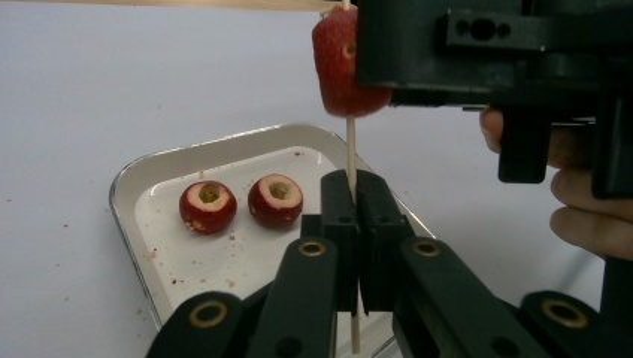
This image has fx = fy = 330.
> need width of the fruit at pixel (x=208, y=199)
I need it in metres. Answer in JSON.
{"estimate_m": 0.029}
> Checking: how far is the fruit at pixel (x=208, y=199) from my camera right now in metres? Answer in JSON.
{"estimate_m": 0.178}
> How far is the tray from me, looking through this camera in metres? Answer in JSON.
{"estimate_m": 0.162}
